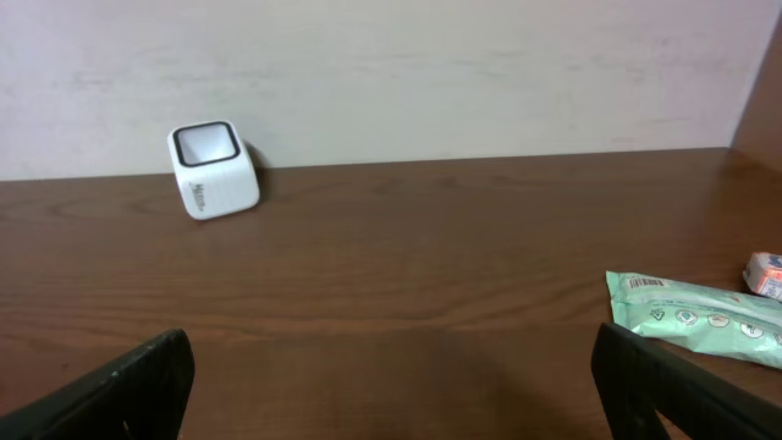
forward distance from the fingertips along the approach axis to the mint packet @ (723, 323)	157 mm
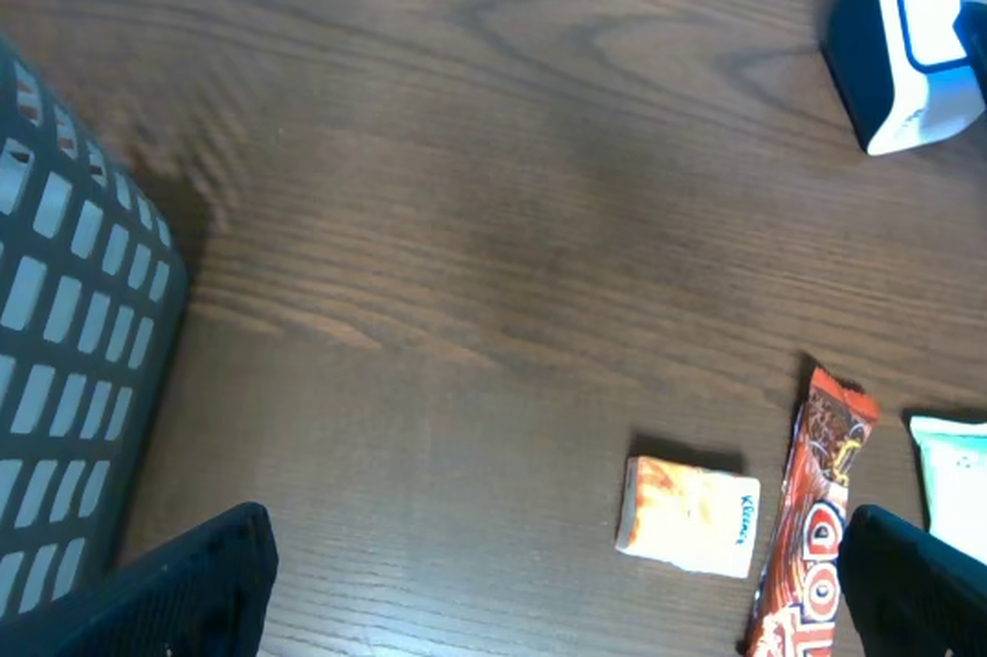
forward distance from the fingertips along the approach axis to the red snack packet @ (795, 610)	156 mm
